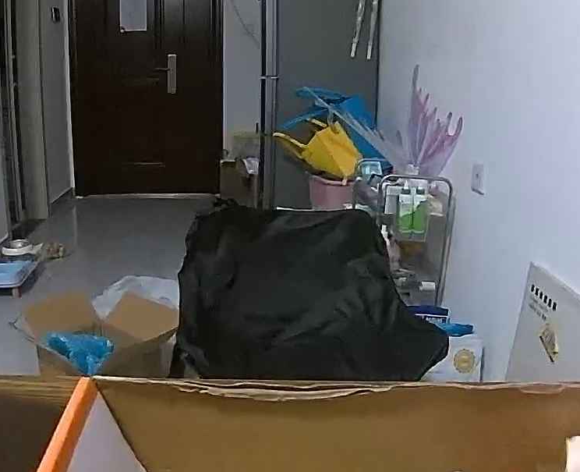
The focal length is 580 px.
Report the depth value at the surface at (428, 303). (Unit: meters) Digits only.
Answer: 1.92
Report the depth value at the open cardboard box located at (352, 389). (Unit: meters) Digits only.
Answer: 0.27
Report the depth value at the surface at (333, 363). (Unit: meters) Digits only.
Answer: 1.25
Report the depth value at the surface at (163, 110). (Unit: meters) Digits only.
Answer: 4.35
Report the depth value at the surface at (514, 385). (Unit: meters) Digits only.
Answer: 0.28
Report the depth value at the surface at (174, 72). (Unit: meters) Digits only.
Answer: 4.28
